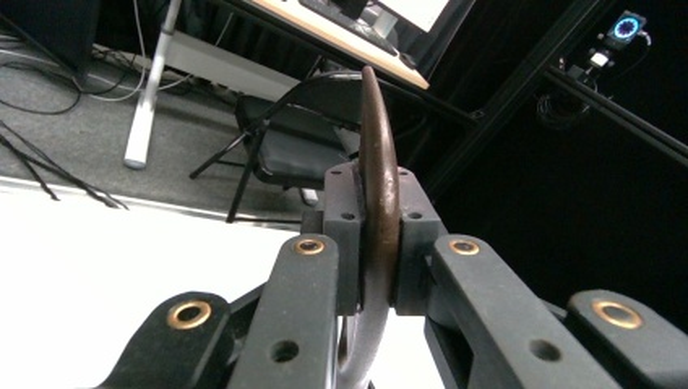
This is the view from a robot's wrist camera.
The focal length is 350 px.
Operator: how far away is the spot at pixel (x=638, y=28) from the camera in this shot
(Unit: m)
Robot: About 0.972 m.
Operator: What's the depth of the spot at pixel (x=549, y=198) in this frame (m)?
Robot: About 1.144 m.
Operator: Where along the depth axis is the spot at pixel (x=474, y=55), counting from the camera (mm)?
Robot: About 1142 mm.
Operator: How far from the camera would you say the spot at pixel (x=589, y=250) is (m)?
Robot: About 1.036 m.
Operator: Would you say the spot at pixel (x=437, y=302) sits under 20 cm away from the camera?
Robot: Yes.
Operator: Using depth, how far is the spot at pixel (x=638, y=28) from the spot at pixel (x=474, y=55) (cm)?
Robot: About 42.8 cm.
